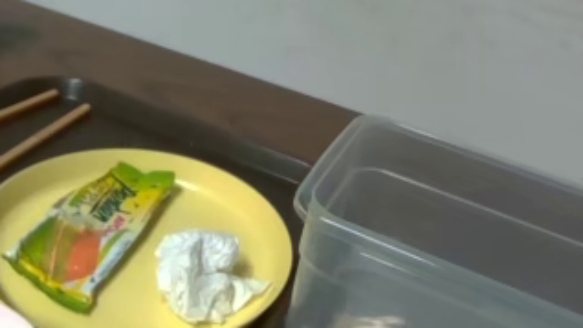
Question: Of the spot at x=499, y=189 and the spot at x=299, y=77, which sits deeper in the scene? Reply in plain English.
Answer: It's the spot at x=299, y=77.

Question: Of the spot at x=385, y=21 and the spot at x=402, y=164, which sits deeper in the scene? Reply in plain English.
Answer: It's the spot at x=385, y=21.

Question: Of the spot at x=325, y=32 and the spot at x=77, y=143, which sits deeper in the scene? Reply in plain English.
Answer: It's the spot at x=325, y=32.

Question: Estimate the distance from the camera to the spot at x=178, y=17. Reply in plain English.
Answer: Its depth is about 0.663m.

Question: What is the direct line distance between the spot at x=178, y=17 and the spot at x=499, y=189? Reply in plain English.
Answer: Approximately 0.436m.

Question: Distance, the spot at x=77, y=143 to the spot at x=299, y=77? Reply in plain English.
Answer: About 0.265m, straight-line.

